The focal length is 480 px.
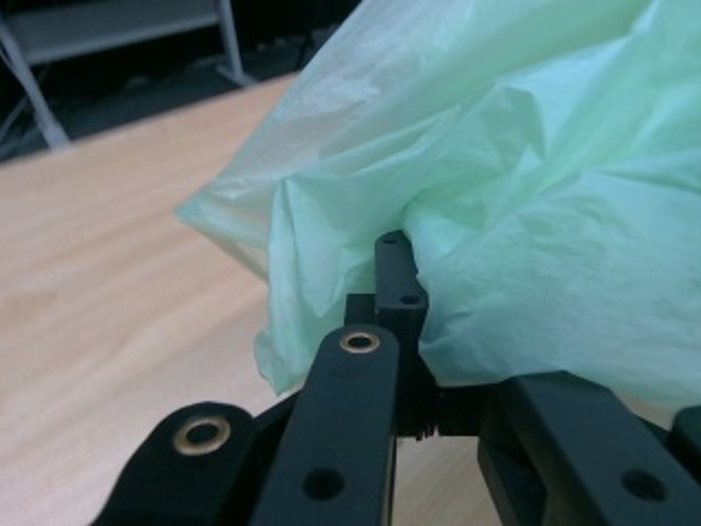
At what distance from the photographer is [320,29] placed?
231.8 cm

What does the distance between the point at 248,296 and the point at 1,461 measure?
0.138 meters

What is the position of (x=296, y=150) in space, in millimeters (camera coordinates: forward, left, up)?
(141, 16, 33)

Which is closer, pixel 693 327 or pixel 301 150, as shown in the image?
pixel 693 327

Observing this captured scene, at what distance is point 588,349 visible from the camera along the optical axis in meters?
0.069

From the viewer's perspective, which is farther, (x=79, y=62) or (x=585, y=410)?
(x=79, y=62)

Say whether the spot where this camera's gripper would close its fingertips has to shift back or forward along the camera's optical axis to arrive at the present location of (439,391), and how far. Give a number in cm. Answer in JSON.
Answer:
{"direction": "back", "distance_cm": 3.3}

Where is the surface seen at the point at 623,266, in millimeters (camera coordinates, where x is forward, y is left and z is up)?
(69, -41, 0)

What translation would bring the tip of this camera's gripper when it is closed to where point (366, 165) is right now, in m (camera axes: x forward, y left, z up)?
(0.004, 0.012, 0.032)

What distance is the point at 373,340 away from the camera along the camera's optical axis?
7.3cm

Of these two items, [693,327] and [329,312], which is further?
[329,312]

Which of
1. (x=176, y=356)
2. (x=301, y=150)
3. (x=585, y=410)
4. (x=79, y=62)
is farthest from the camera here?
(x=79, y=62)

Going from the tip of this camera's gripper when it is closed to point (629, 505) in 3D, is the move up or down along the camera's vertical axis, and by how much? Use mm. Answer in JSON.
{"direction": "down", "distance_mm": 16}

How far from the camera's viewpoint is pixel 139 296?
29.5 centimetres

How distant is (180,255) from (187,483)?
0.290 metres

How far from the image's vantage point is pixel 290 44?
233.6cm

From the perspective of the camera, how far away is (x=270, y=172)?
147mm

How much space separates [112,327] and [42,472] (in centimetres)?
8.2

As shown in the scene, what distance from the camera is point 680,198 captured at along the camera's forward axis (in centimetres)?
7.1

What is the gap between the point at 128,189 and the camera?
38.0cm

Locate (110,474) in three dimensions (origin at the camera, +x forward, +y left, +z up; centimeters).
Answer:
(21.7, 10.7, -9.4)

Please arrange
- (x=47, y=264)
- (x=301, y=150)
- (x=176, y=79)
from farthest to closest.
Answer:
(x=176, y=79) → (x=47, y=264) → (x=301, y=150)

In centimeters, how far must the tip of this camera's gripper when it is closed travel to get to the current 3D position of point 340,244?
2.3

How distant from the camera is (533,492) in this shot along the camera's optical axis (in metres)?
0.065

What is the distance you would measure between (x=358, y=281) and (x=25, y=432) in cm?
21.1

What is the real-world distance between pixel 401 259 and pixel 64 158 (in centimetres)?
41.8

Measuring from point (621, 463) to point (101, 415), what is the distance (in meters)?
0.247
